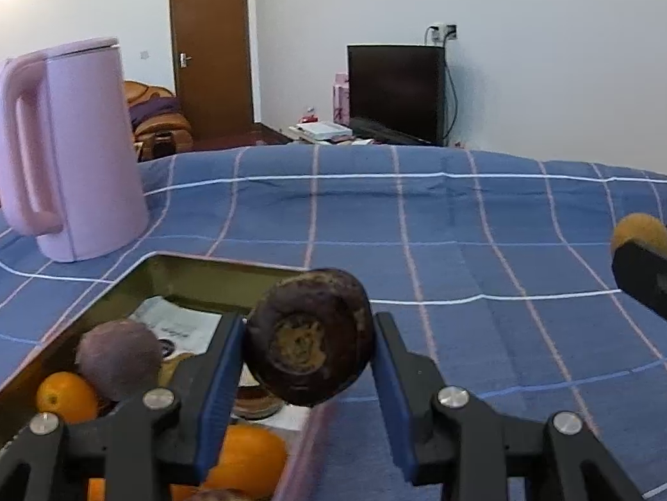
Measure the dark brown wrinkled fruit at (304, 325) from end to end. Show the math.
Actual span ~ 3.6 cm
Opposite edges: (278, 283), (344, 389)
Span in the image = sqrt((344 - 278)**2 + (389 - 283)**2) = 125 px
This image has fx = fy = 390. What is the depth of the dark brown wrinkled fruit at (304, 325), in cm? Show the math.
Depth = focal length * actual span / span in the image = 390 * 3.6 / 125 = 11.2 cm
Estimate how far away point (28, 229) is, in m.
0.283
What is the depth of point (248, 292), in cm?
26.0
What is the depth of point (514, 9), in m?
1.169
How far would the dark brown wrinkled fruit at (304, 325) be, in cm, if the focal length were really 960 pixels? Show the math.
Depth = focal length * actual span / span in the image = 960 * 3.6 / 125 = 27.6 cm
